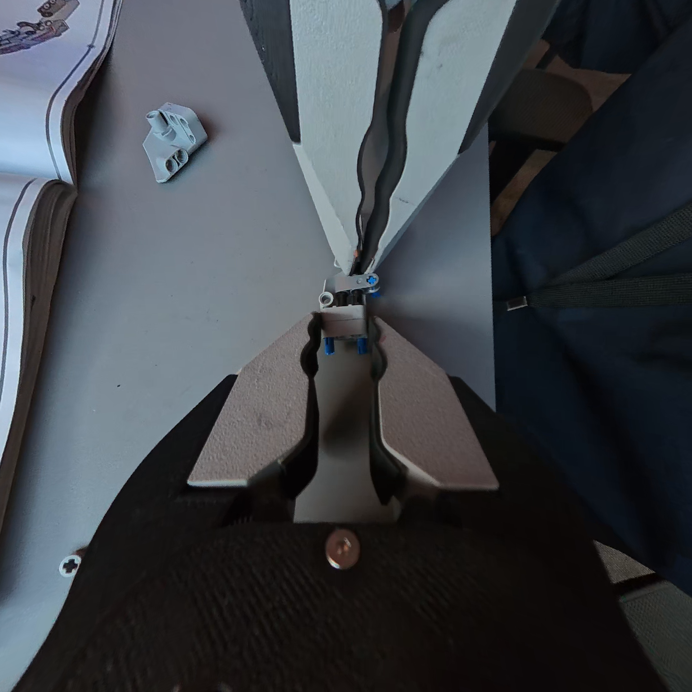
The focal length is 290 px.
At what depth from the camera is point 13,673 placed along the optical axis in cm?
10.5

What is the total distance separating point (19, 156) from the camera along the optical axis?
13.5cm

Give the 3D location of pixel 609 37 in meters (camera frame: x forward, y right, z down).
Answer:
(0.239, 0.216, -0.254)

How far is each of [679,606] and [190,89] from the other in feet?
1.767

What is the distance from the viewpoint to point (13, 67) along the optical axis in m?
0.140

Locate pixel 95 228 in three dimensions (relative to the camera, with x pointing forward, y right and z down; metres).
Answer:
(0.144, -0.124, -0.058)

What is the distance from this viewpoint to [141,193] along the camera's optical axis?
0.152 m

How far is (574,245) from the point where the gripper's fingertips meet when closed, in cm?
18.0

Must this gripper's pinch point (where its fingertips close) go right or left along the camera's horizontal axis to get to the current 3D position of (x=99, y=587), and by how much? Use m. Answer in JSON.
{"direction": "left", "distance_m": 0.041}

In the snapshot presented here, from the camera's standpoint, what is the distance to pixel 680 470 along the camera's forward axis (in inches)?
5.83

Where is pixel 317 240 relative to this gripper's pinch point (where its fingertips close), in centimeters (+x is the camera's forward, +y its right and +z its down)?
(1.4, -1.6, -4.5)

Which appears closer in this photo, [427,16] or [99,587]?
[99,587]

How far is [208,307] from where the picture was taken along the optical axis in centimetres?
14.6

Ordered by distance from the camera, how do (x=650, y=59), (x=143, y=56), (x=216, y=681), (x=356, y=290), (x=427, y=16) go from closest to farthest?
(x=216, y=681) < (x=427, y=16) < (x=356, y=290) < (x=143, y=56) < (x=650, y=59)

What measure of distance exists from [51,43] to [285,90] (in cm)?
17.9

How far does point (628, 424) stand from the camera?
16.8cm

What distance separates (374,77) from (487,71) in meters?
0.036

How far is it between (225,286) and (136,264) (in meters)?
0.043

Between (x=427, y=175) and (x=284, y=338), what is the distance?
3.27 inches

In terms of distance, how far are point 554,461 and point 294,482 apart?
0.716 feet

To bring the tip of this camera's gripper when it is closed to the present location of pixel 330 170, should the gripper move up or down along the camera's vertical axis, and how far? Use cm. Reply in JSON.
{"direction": "up", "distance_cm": 4.8}

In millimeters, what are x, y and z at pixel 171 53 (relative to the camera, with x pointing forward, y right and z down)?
(173, -104, -174)

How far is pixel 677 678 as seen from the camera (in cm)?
23.0

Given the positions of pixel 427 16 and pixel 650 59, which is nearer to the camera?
pixel 427 16

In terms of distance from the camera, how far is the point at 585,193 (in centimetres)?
20.8

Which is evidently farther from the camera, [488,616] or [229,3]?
[229,3]

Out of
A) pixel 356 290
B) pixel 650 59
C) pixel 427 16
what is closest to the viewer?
pixel 427 16
